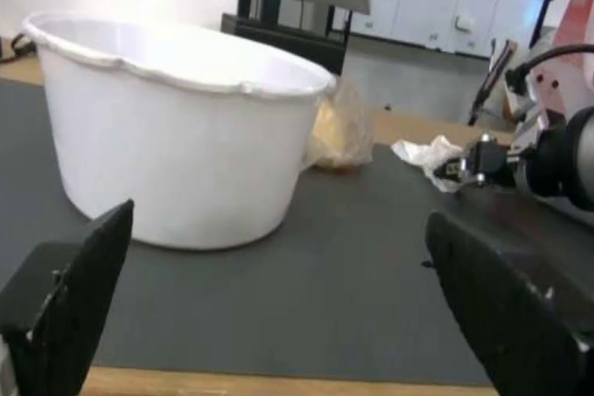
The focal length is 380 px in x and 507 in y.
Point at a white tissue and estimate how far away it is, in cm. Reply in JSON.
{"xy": [429, 157], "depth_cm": 47.9}
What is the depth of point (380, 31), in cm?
279.1
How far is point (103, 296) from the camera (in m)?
0.108
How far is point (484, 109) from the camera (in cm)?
218.8
